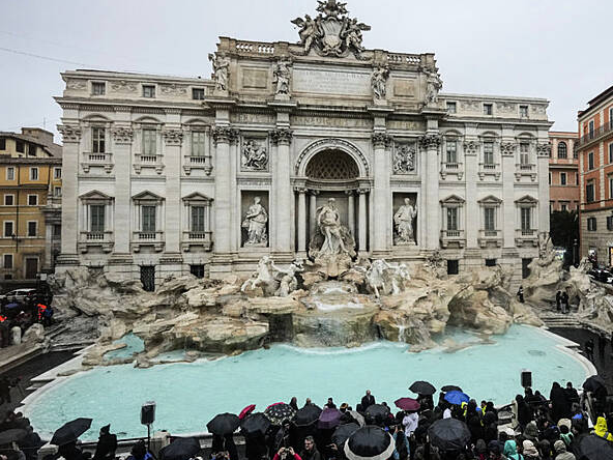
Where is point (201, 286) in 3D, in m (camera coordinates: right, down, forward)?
(-5.64, 3.13, 20.57)

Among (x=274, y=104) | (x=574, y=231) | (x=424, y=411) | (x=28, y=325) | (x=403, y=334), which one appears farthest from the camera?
(x=574, y=231)

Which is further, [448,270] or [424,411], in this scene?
[448,270]

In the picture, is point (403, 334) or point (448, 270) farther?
point (448, 270)

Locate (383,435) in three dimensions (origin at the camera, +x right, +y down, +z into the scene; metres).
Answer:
(1.19, 3.14, 5.31)

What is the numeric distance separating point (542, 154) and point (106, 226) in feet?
102

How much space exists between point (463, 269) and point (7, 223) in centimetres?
3384

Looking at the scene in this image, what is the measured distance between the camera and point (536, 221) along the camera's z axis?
85.3ft

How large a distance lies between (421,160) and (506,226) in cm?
825

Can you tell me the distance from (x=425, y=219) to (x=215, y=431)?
69.8 feet

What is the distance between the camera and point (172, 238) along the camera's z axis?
80.4 feet

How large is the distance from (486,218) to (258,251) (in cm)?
1678

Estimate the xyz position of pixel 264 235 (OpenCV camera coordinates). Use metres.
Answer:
(-2.61, 0.41, 24.30)

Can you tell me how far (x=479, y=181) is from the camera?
26.2m

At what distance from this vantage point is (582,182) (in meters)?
31.4

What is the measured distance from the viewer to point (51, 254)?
30.9 meters

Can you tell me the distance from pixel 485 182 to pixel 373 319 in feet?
52.7

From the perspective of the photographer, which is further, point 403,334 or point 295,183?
point 295,183

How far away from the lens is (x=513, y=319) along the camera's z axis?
17638 mm

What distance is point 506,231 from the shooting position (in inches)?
1017

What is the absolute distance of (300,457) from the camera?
5986 mm

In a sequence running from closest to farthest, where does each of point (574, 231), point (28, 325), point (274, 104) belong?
point (28, 325) → point (274, 104) → point (574, 231)

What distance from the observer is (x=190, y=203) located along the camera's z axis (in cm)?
2479
